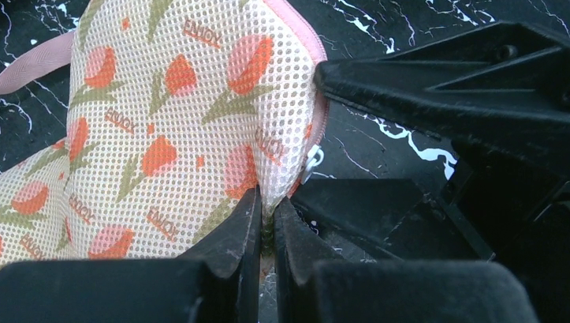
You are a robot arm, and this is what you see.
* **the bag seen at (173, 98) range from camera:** 0.157 m
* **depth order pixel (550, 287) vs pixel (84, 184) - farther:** pixel (84, 184)
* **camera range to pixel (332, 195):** 0.158 m
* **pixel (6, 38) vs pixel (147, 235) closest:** pixel (147, 235)
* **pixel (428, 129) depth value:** 0.107 m
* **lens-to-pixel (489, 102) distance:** 0.106 m
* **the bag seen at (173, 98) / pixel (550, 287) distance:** 0.167 m
